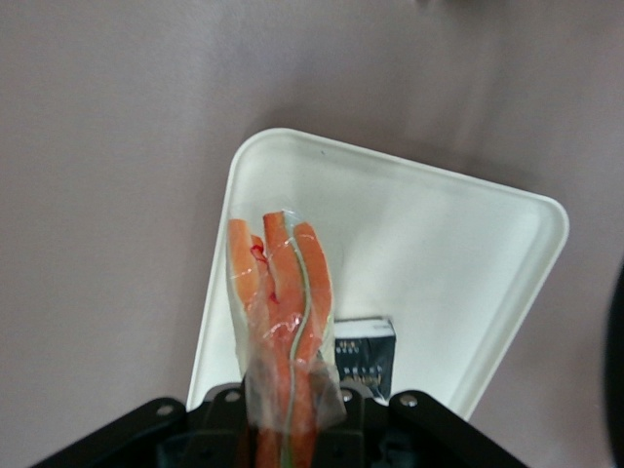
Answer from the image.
Query: What distance is pixel (174,411) from the camera at? Reply in plain English.
Result: The z-distance from the camera to pixel (174,411) is 4.1 in.
Query: Pixel (226,163) or pixel (24,400): which one is nearer the camera? Reply in plain English.
Result: In the depth comparison of pixel (226,163) and pixel (24,400), the closer one is pixel (226,163).
Query: Find the distance between pixel (509,212) and the camera. Reply in plain English.
Result: Pixel (509,212) has a depth from the camera of 11.6 in.
Query: Depth estimate for pixel (592,124), please. Reply in plain English.
Result: In this image, the depth of pixel (592,124) is roughly 10.8 in.
Query: need distance pixel (592,124) to pixel (174,411)
Reply in plain English.
Result: Measured in 3D, the distance from pixel (592,124) to pixel (174,411) is 12.8 in.
